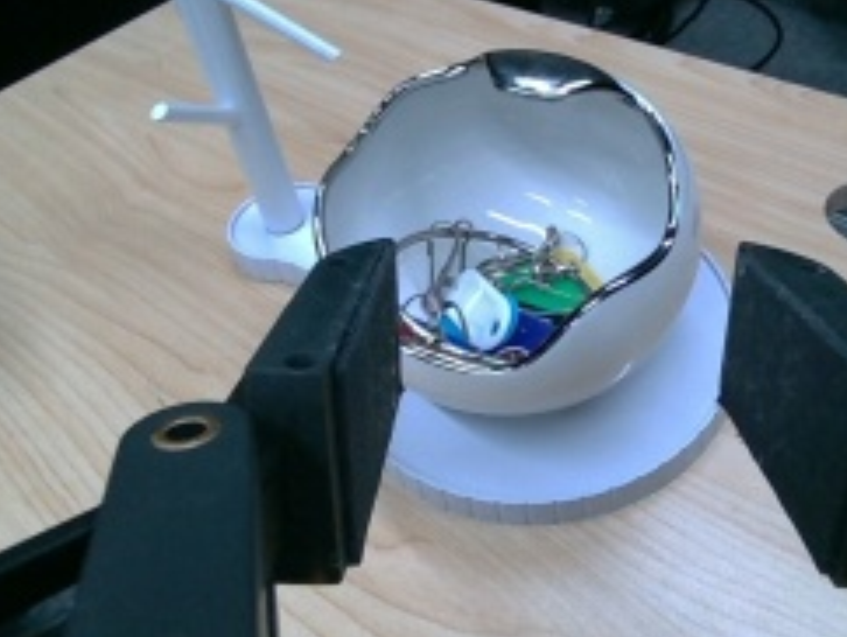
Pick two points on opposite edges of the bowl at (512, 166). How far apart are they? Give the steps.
Actual size ≈ 13.6 cm
Edge pixels: (420, 75), (618, 381)
Size in pixels = √((618 - 420)² + (381 - 75)²) = 364 px
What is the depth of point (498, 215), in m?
0.322
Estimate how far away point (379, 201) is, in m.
0.300
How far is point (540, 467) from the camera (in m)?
0.272
